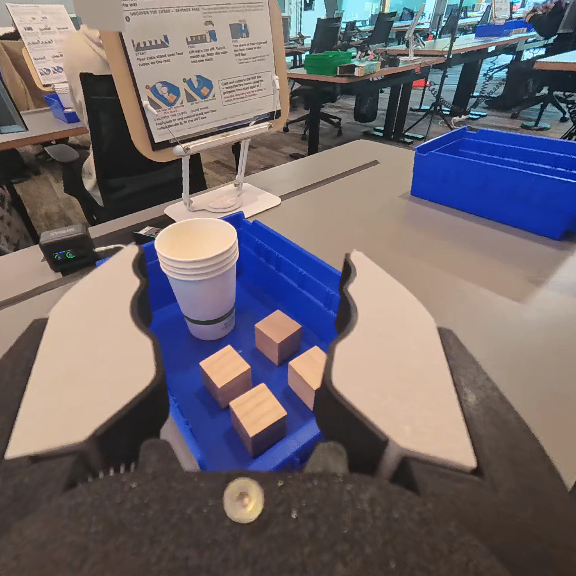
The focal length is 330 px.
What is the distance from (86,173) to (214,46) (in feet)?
3.15

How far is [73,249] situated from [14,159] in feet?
11.20

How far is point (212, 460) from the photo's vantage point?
0.31m

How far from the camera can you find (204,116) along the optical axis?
54.5cm

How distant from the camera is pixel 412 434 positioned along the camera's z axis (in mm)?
68

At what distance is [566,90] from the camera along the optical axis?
1.66 metres

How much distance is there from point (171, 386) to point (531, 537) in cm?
35.8

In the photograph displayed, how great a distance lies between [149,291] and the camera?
0.43 meters

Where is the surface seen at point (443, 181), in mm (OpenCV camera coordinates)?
(295, -211, 682)

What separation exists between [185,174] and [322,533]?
2.149 feet

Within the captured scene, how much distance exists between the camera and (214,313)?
380mm

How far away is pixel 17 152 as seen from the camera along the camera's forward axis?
9.343 feet

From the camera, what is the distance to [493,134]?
768 mm

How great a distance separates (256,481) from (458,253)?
597 millimetres

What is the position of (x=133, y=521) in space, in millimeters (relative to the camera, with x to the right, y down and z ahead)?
(-22, 33, 46)

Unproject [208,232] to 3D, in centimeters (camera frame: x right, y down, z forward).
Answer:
(-9.4, -6.5, 36.5)

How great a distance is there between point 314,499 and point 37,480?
0.04 metres

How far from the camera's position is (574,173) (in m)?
0.70
